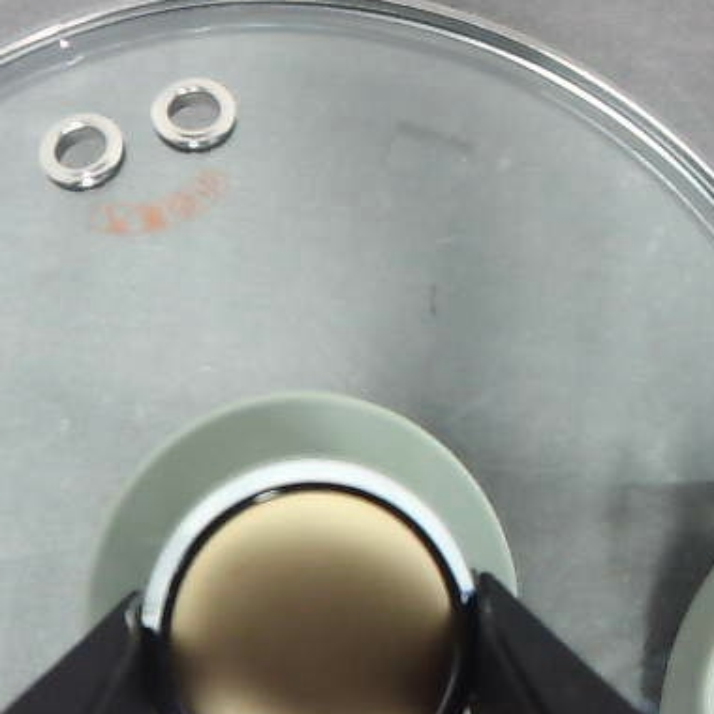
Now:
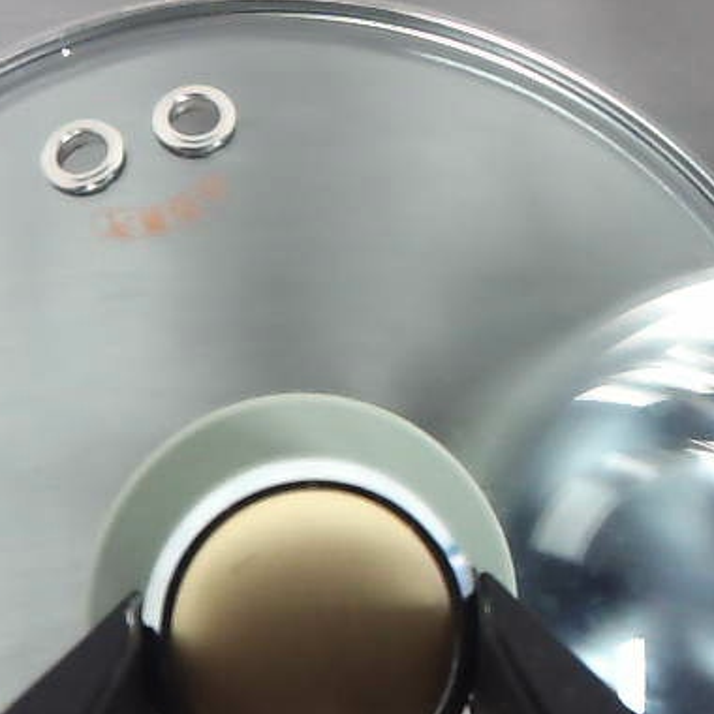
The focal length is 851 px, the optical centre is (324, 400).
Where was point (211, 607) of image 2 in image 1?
moved
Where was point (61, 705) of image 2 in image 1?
on the gripper
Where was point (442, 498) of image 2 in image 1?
moved
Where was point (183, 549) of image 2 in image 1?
moved
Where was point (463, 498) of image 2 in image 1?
moved
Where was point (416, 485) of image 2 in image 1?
moved
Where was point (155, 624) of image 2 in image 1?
on the gripper
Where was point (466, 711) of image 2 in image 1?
on the gripper
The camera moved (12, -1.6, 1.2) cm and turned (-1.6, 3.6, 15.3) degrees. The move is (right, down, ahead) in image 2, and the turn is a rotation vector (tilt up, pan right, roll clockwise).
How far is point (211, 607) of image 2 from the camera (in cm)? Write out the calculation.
Same point in image 1: it moved, so can't triangulate
Depth ~ 10.7 cm
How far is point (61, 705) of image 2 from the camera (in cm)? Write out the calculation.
Same point in image 1: it moves with the camera, so can't triangulate
Depth ~ 9.0 cm
